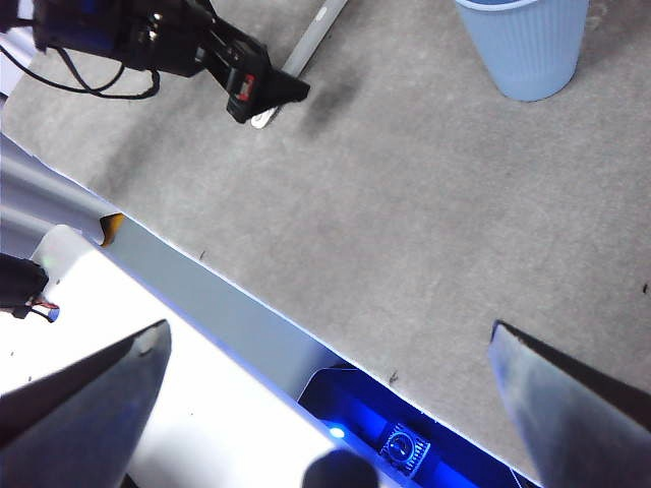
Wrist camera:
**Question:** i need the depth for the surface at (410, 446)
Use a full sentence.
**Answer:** From where the picture was taken, the surface at (410, 446) is about 86.9 centimetres away.

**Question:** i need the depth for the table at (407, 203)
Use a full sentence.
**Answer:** From where the picture was taken, the table at (407, 203) is about 35.3 centimetres away.

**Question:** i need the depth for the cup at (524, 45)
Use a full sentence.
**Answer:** From where the picture was taken, the cup at (524, 45) is about 26.6 centimetres away.

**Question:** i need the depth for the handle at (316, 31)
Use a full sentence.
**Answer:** From where the picture was taken, the handle at (316, 31) is about 43.5 centimetres away.

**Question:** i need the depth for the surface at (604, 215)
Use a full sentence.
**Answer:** From where the picture was taken, the surface at (604, 215) is about 28.9 centimetres away.

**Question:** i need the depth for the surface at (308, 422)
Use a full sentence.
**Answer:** From where the picture was taken, the surface at (308, 422) is about 33.5 centimetres away.

